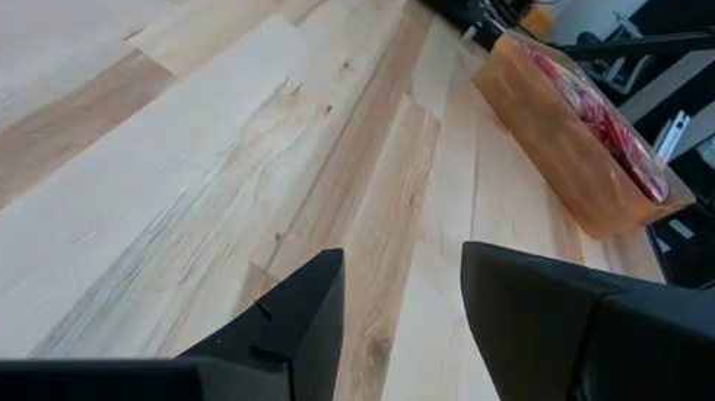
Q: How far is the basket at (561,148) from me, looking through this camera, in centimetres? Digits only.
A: 49.9
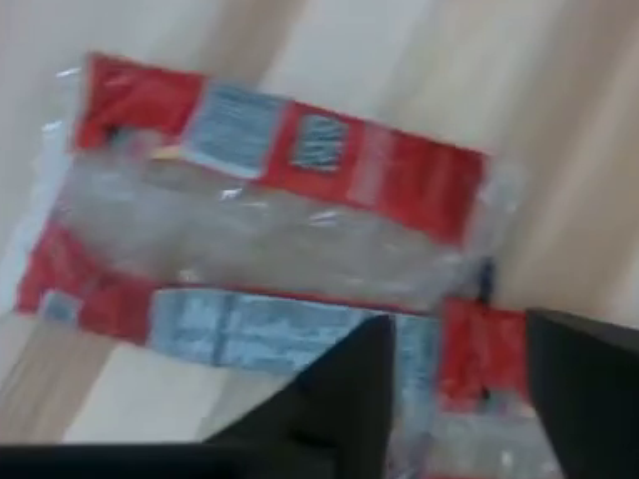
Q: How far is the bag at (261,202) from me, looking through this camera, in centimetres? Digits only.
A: 22.8
